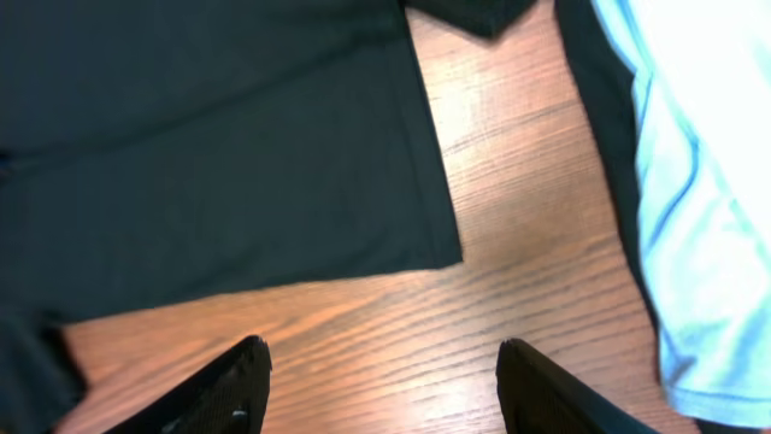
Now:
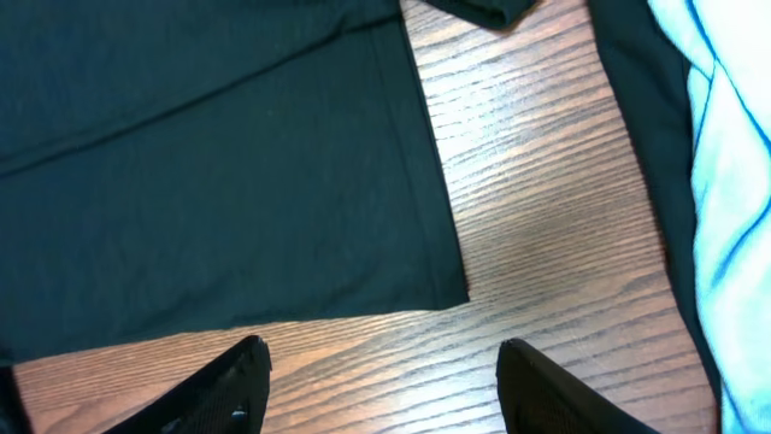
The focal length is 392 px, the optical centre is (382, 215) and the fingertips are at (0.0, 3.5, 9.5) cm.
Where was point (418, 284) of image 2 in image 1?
[421, 248]
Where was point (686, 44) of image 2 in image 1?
[628, 59]
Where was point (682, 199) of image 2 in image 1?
[629, 178]
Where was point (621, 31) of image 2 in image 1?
[583, 48]
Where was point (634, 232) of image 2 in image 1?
[593, 205]
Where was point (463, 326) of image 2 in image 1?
[457, 283]
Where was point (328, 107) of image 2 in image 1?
[346, 106]
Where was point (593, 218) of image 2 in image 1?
[562, 196]
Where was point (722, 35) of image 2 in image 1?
[657, 54]
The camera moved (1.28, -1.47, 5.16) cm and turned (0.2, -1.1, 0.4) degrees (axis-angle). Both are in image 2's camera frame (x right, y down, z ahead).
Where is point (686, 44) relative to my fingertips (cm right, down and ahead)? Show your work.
Match in image 1: (628, 59)
Lens distortion: small
Corrected for the turn = (628, 59) rotated by (-0.2, 1.1, -0.4) degrees = (637, 57)
Disparity in x = 637 - 686 = -49 px
Pixels from centre = 637 - 382 = 255 px
Depth = (focal length * move right - pixels from centre * move ahead) / disparity = (392 * 1.28 - 255 * 5.16) / (-49) = (501.76 - 1315.8) / (-49) = -814.04 / (-49) = 16.6 cm
Right of the camera: about 13.0 cm
Down from the camera: about -7.4 cm
From the fingertips = (right, down, depth) - fingertips = (13.0, -7.4, 16.6) - (0.0, 3.5, 9.5) = (13.0, -10.9, 7.1) cm
If I closed now, would that point be between the fingertips? no
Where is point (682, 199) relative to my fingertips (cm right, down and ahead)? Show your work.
Match in image 1: (629, 178)
Lens distortion: small
Corrected for the turn = (629, 178) rotated by (-0.2, 1.1, -0.4) degrees = (639, 177)
Disparity in x = 639 - 682 = -43 px
Pixels from centre = 639 - 382 = 257 px
Depth = (focal length * move right - pixels from centre * move ahead) / disparity = (392 * 1.28 - 257 * 5.16) / (-43) = (501.76 - 1326.12) / (-43) = -824.36 / (-43) = 19.2 cm
Right of the camera: about 14.9 cm
Down from the camera: about -0.8 cm
From the fingertips = (right, down, depth) - fingertips = (14.9, -0.8, 19.2) - (0.0, 3.5, 9.5) = (14.9, -4.3, 9.7) cm
If I closed now, would that point be between the fingertips? no
